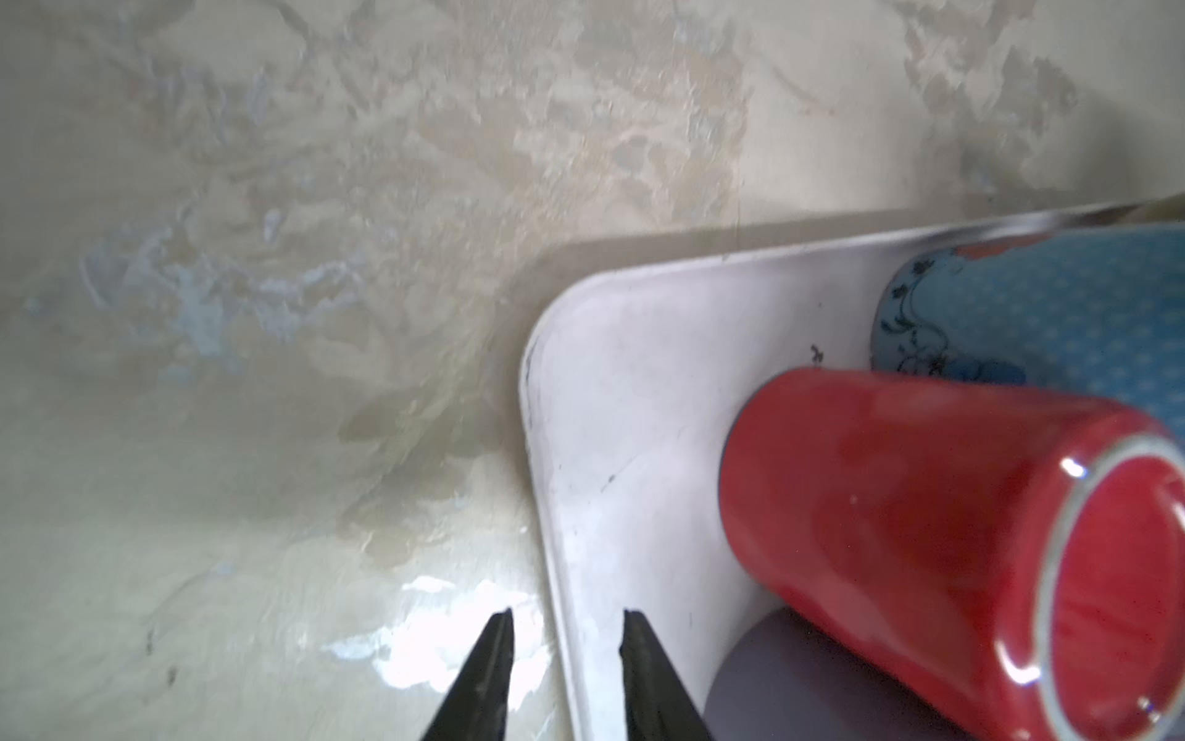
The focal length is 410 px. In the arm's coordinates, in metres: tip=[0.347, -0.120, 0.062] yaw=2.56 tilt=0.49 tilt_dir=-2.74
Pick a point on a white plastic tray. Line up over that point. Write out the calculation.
White plastic tray: pixel (656, 346)
Spot straight below the gripper: (523, 509)
Gap right in the image ≈ 0.049 m
Gap up in the image ≈ 0.051 m
Image right, in the arm's axes = (cos(yaw), sin(yaw)) = (cos(2.56), sin(2.56)) = (-0.836, 0.549)
Image up, in the arm's axes = (-sin(yaw), cos(yaw)) = (-0.549, -0.836)
Move = gap right × image right + gap up × image up = 0.049 × (-0.836, 0.549) + 0.051 × (-0.549, -0.836) = (-0.069, -0.016) m
New position = tip + move = (0.347, -0.120) + (-0.069, -0.016) = (0.278, -0.136) m
Distance to move = √((-0.069)² + (-0.016)²) = 0.071 m
Already lined up (within 0.02 m)? 0.071 ≥ 0.02, so no
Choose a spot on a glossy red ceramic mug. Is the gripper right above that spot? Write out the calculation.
Glossy red ceramic mug: pixel (960, 523)
Spot straight below the gripper: (523, 509)
Gap right in the image ≈ 0.086 m
Gap up in the image ≈ 0.016 m (as if seen from straight overhead; perspective puts the point's pixel below the landing spot)
Image right, in the arm's axes = (cos(yaw), sin(yaw)) = (cos(2.56), sin(2.56)) = (-0.836, 0.549)
Image up, in the arm's axes = (-sin(yaw), cos(yaw)) = (-0.549, -0.836)
Move = gap right × image right + gap up × image up = 0.086 × (-0.836, 0.549) + 0.016 × (-0.549, -0.836) = (-0.081, 0.034) m
New position = tip + move = (0.347, -0.120) + (-0.081, 0.034) = (0.266, -0.086) m
Distance to move = √((-0.081)² + 0.034²) = 0.088 m
Lined up (within 0.02 m)? 0.088 ≥ 0.02, so no
